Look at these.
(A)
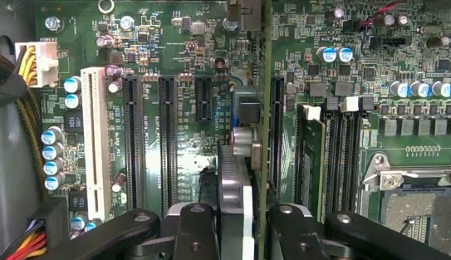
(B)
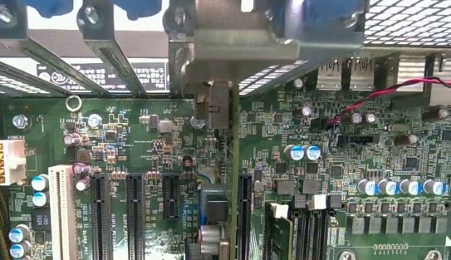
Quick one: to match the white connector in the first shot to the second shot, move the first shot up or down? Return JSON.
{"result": "down"}
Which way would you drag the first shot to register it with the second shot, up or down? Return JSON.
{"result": "down"}
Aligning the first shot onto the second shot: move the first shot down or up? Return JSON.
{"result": "down"}
